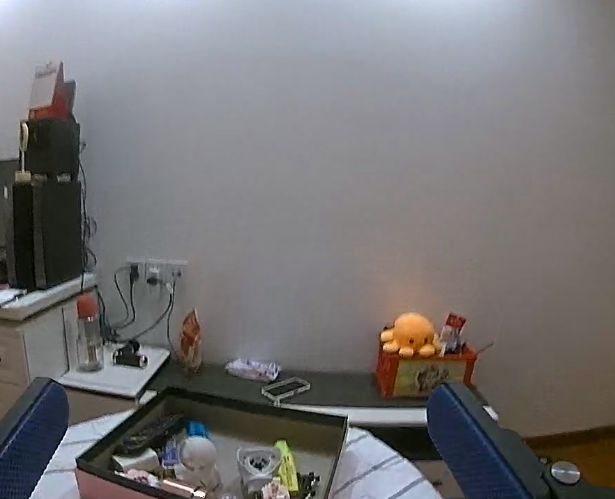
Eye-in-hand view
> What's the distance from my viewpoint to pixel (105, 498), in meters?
0.384 m
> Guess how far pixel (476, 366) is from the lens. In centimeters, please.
162.8 cm
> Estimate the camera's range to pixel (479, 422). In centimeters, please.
9.5 cm
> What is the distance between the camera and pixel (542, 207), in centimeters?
156.1 cm
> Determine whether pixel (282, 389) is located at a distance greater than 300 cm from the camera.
no
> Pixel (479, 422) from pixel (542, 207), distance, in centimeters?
174.5 cm
